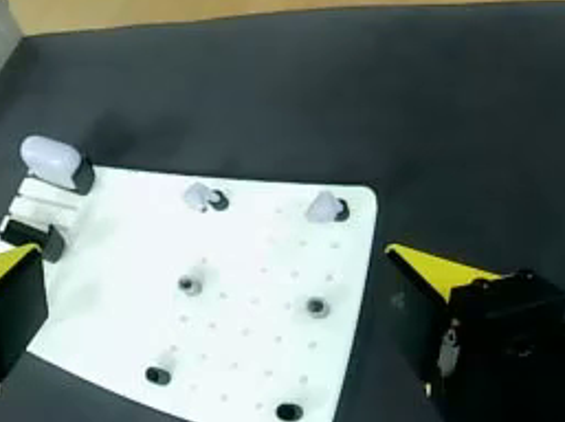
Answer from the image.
Q1. Let me know the depth of the surface at [150, 51]. Measure in cm. Leave out the unit.
A1. 42.1

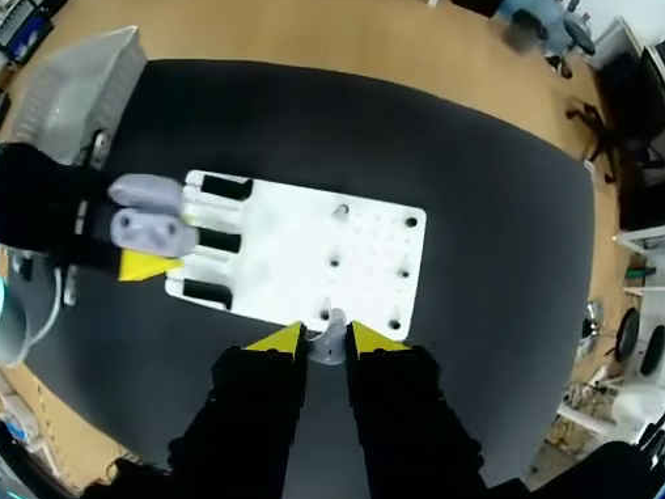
Q2. Let me know the depth of the surface at [174, 308]. Measure in cm. Leave out the unit.
A2. 30.5

